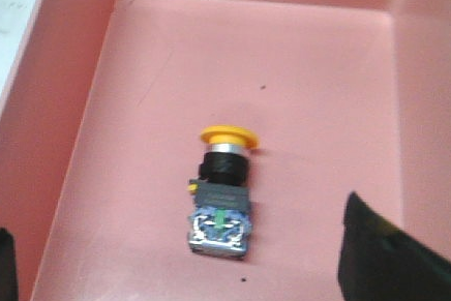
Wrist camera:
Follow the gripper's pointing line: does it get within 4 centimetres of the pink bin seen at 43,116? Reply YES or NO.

NO

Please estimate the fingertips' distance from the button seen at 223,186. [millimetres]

191

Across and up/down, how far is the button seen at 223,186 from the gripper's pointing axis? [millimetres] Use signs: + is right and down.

(31, 77)

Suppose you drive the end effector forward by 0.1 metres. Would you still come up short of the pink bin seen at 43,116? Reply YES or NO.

YES

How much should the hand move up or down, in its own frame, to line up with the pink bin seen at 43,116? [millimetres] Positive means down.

39

